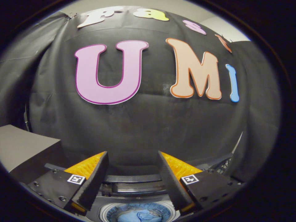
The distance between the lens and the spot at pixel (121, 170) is 39.2cm.
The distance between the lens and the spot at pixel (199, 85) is 36.5cm.
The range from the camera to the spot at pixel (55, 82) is 28.9cm.
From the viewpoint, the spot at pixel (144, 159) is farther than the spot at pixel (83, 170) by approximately 32.0cm.
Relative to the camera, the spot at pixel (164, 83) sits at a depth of 34.4cm.
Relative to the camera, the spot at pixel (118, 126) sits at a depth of 36.1cm.
